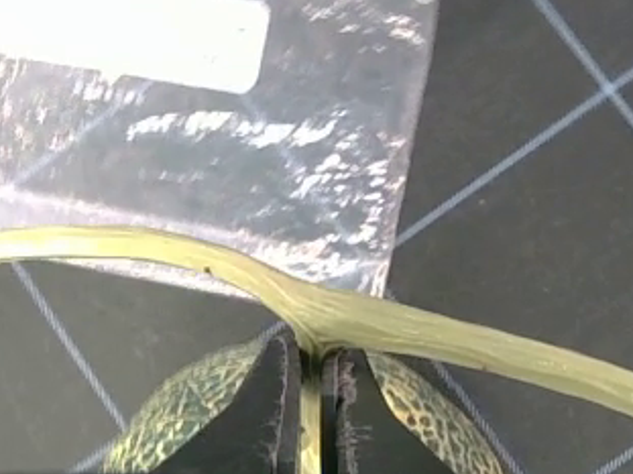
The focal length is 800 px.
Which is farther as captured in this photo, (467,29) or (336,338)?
(467,29)

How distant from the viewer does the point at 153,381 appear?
29.5 cm

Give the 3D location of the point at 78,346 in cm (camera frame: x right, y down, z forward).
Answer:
(-9.0, 4.2, 30.0)

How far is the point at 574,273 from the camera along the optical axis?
0.282 metres

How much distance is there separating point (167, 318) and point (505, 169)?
135 millimetres

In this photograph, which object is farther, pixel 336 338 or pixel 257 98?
pixel 257 98

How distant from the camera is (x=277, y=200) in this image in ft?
0.972

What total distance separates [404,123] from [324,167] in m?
0.033

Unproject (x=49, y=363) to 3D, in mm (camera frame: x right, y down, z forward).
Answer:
(-101, 48, 300)

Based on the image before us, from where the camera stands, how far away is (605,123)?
0.286m

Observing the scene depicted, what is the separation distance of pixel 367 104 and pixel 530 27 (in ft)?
0.215

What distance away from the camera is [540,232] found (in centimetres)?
28.5

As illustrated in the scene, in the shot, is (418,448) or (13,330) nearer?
(418,448)

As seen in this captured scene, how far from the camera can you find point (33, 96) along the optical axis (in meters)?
0.310

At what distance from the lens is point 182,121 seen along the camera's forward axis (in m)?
0.303

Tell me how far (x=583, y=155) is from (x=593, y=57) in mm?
36

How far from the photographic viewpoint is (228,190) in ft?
0.979

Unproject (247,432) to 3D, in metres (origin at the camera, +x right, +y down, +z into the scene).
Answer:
(-0.008, 0.024, 0.097)

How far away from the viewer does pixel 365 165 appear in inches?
11.57

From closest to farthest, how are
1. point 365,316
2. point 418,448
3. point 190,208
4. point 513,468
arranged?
1. point 418,448
2. point 365,316
3. point 513,468
4. point 190,208

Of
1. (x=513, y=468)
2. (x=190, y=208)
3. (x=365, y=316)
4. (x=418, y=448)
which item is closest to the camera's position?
(x=418, y=448)

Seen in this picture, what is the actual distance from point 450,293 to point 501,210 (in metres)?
0.035

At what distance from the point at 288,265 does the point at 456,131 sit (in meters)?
0.079
